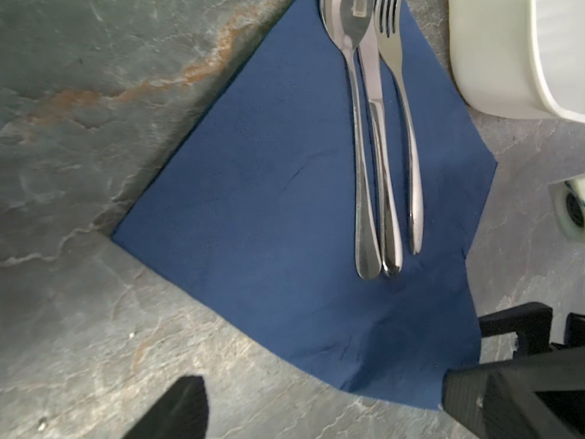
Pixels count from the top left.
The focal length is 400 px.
If this image were projected onto a see-through screen, is the knife at <381, 166> on the left or right for viewers behind the screen?
Answer: left
Suppose a robot drags the fork at <393, 59> a little to the left. Relative to the image, is that away from the centre or toward the centre?
Answer: toward the centre
